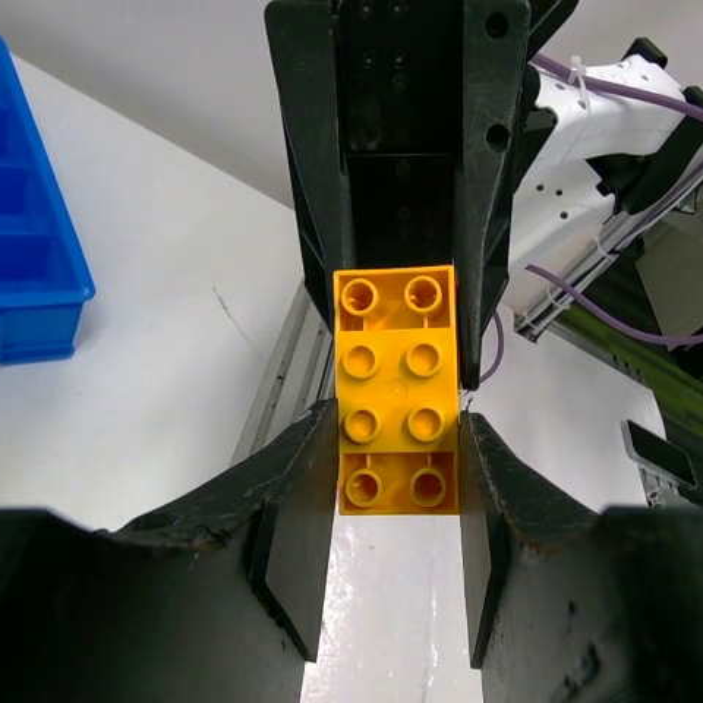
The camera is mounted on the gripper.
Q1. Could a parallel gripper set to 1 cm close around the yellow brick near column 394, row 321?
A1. no

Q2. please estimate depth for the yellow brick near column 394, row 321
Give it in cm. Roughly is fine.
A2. 15

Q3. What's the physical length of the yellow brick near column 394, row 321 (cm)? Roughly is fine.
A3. 6

